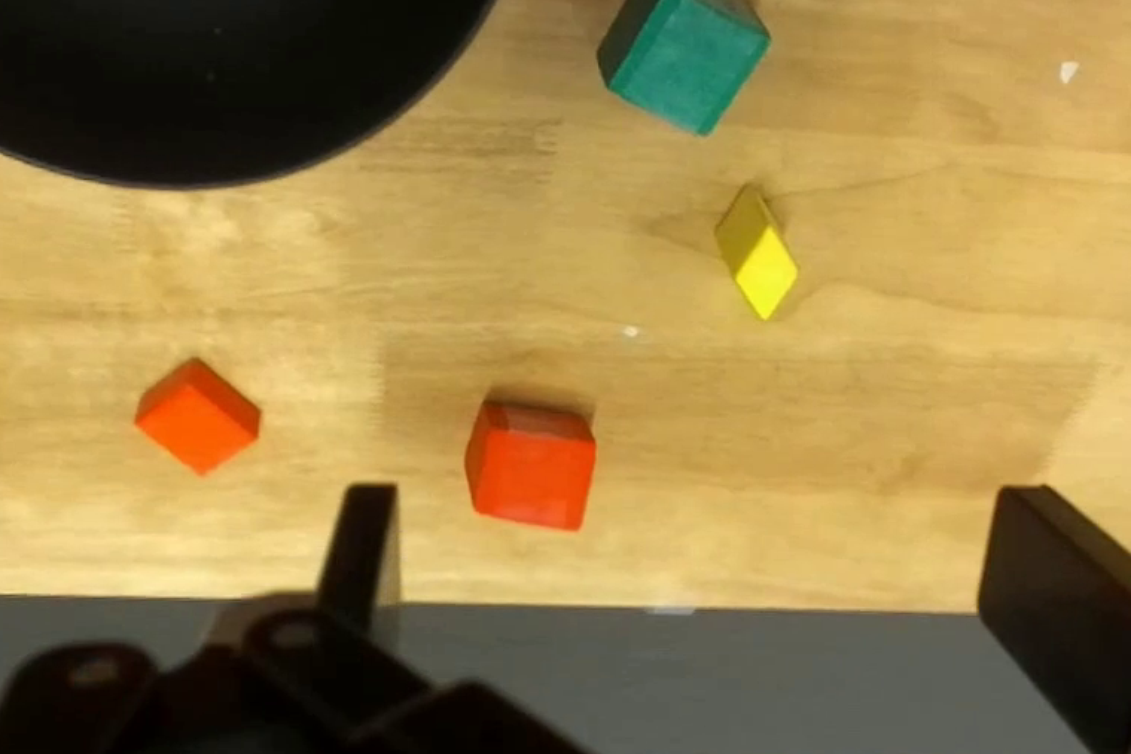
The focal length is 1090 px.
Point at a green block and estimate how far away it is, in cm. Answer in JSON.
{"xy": [686, 54], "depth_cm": 29.4}
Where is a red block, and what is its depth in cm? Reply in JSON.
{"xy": [533, 469], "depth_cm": 38.1}
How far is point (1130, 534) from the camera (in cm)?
47.2
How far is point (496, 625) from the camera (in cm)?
106.3
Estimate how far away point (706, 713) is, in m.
1.037
